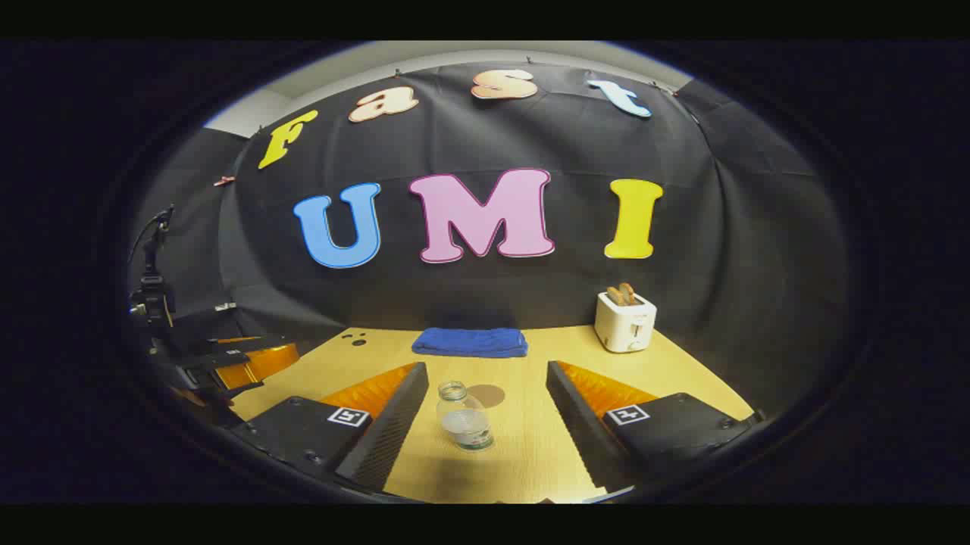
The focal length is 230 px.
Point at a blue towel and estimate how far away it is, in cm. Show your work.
Position in the image: (473, 343)
Opposite edges: (414, 342), (526, 343)
Size in pixels = sqrt((526 - 414)^2 + (343 - 342)^2) = 112 px
True size: about 35.5 cm
Distance = focal length * true size / size in pixels = 230 * 35.5 / 112 = 72.9 cm
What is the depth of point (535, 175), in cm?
50.3
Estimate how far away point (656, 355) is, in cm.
51.2
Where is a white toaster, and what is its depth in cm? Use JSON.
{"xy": [624, 322], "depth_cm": 52.5}
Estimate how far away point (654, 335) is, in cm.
61.4
